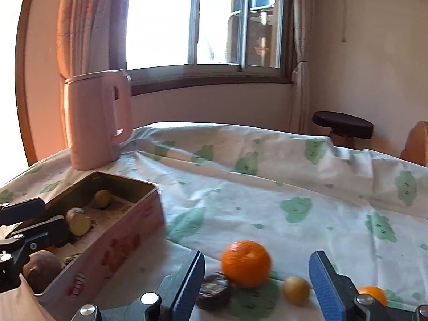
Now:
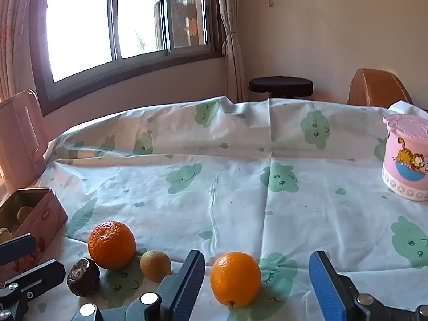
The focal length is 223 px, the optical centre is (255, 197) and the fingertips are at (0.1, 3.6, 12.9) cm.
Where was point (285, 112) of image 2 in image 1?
[384, 167]
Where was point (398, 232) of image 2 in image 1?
out of view
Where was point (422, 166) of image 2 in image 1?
out of view
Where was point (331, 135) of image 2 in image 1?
[418, 196]
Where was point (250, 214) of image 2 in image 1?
[366, 255]
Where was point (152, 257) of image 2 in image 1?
[299, 284]
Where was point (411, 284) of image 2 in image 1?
out of view
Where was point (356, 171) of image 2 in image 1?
out of view
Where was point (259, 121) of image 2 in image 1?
[363, 170]
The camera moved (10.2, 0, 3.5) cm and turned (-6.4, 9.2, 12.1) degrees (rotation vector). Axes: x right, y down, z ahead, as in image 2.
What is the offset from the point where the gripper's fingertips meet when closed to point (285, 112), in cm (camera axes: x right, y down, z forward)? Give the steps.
In image 1: (384, 167)
Lens distortion: too large to triangulate
Depth by eye: about 32.6 cm
Right of the camera: about 4.7 cm
Down from the camera: about -13.1 cm
From the fingertips = (right, down, depth) - fingertips = (4.7, -13.1, 32.6) - (0.1, 3.6, 12.9) = (4.6, -16.7, 19.7) cm
Would the fingertips close on that exact spot? no
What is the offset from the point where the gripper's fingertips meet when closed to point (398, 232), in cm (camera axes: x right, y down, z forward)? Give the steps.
In image 1: out of view, so can't triangulate
Depth by eye: about 18.9 cm
Right of the camera: about 14.4 cm
Down from the camera: about 3.6 cm
From the fingertips = (right, down, depth) - fingertips = (14.4, 3.6, 18.9) - (0.1, 3.6, 12.9) = (14.3, 0.0, 6.0) cm
Would the fingertips close on that exact spot? no
